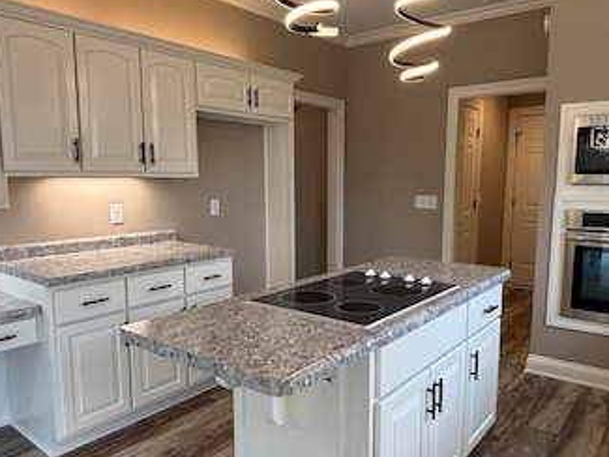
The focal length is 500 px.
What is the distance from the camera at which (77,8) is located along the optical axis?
120 inches

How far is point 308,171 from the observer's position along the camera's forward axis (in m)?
5.37

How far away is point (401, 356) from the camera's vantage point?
1.70 m

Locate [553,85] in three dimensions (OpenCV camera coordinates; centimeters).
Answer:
(163, -93, 326)

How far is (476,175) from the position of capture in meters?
5.51

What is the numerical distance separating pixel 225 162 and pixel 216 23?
1.03 m

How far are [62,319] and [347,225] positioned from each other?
319 cm

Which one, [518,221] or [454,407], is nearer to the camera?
[454,407]

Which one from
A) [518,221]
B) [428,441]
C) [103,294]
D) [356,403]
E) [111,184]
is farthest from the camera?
[518,221]

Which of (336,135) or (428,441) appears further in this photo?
(336,135)

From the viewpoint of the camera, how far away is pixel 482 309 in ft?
7.71

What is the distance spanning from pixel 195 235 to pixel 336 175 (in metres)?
1.86

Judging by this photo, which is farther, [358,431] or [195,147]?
[195,147]

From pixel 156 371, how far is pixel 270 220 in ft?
5.64

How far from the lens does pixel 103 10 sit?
3.17 m

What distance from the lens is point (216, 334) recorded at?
152 centimetres

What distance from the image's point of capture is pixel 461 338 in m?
2.16

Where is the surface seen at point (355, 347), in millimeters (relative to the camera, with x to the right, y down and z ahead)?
(148, 346, 1421)

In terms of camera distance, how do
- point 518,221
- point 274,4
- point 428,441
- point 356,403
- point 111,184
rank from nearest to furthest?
point 356,403, point 428,441, point 111,184, point 274,4, point 518,221

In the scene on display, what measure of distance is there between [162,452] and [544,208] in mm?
2807

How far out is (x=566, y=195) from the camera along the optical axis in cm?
321

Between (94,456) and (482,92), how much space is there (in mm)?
3846

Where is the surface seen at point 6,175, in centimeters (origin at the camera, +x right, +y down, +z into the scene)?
(-145, -25, 250)
